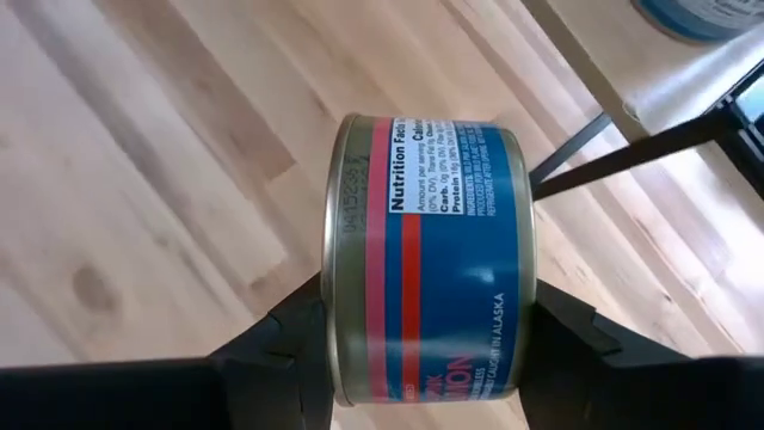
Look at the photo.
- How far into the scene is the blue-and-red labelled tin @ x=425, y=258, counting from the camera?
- Its depth is about 0.080 m.
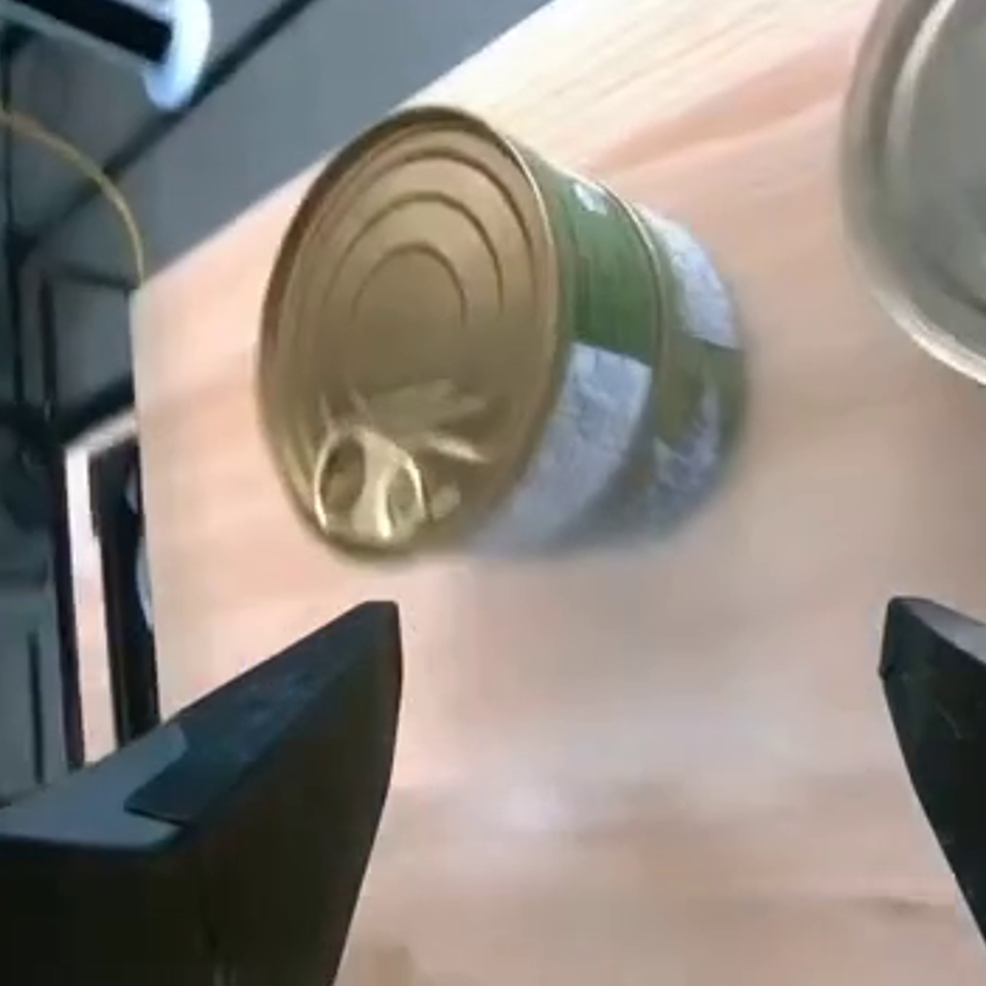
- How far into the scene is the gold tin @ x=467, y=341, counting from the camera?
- Its depth is about 0.159 m.
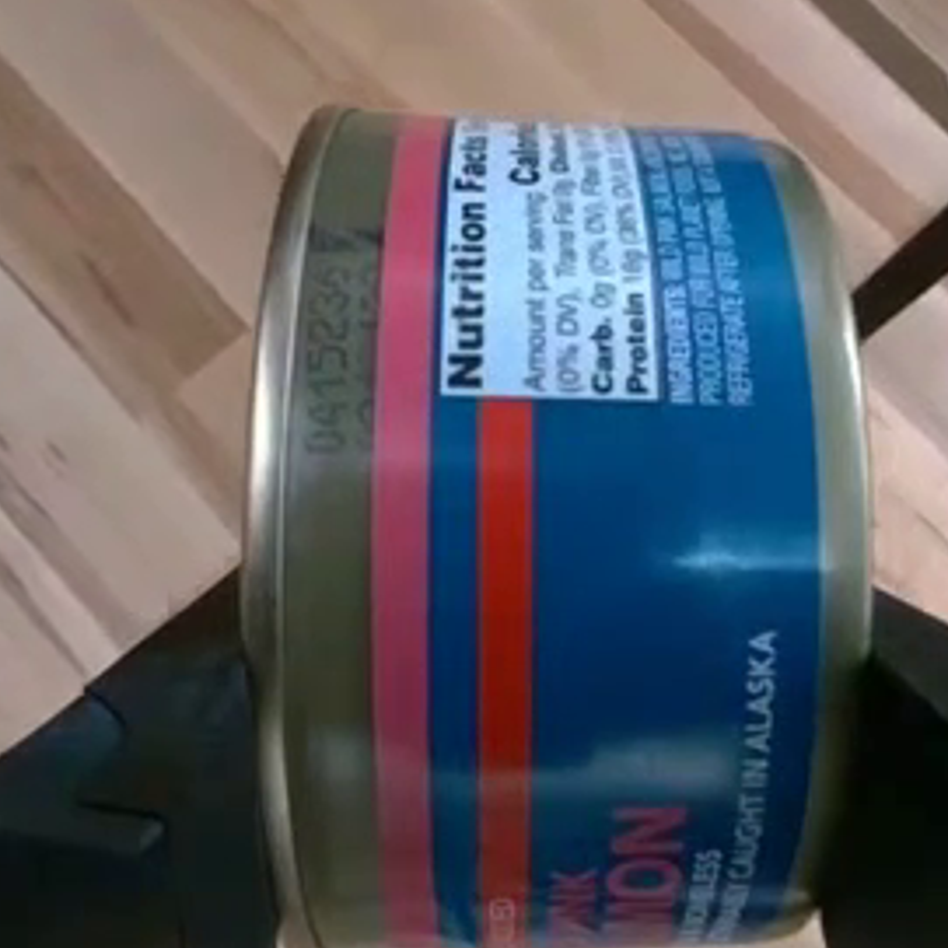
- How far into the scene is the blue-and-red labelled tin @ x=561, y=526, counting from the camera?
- Its depth is about 0.080 m.
